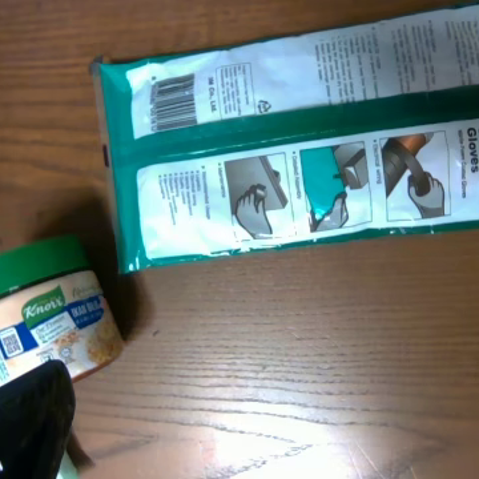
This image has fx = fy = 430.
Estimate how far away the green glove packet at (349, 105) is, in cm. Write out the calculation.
Actual span ≈ 13.0 cm
Edge pixels: (340, 28), (365, 237)
Span in the image = √((365 - 340)² + (237 - 28)²) = 210 px
Depth = focal length × actual span / span in the image = 430 × 13.0 / 210 = 26.6 cm
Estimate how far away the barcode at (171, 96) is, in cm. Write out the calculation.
Actual span ≈ 3.4 cm
Edge pixels: (170, 77), (174, 127)
Span in the image = √((174 - 170)² + (127 - 77)²) = 50 px
Depth = focal length × actual span / span in the image = 430 × 3.4 / 50 = 29.2 cm
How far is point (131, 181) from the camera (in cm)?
28.4
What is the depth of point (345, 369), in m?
0.282
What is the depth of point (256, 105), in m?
0.268
